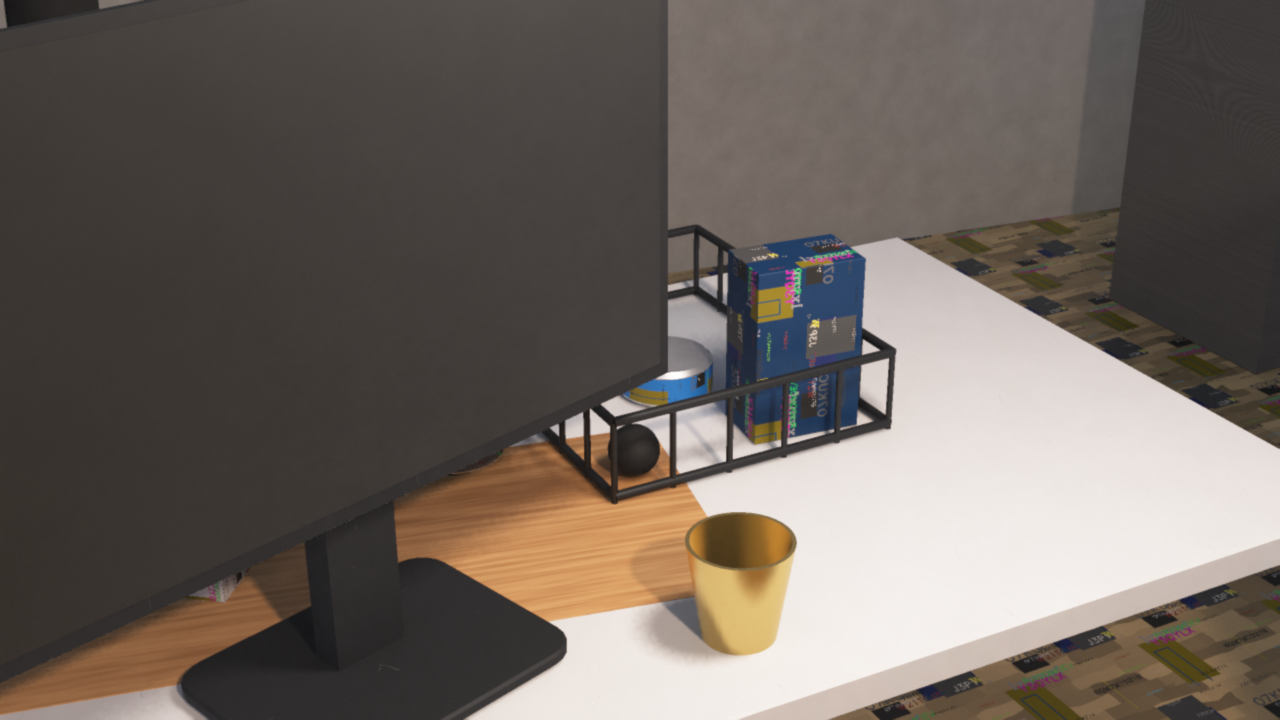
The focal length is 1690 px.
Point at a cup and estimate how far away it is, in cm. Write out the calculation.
Pixel: (740, 594)
Edge pixels: (741, 512), (741, 655)
Size in pixels = 655 − 512 = 143 px
Physical size ≈ 9.9 cm
Depth = focal length × physical size / size in pixels = 1690 × 9.9 / 143 = 117.0 cm
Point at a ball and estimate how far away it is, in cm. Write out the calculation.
Pixel: (636, 449)
Edge pixels: (638, 424), (638, 475)
Size in pixels = 475 − 424 = 51 px
Physical size ≈ 4.1 cm
Depth = focal length × physical size / size in pixels = 1690 × 4.1 / 51 = 135.9 cm
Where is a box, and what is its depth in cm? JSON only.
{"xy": [793, 332], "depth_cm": 139.1}
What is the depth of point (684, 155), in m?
3.889
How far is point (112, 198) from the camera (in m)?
0.882
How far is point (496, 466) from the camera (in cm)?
139.3
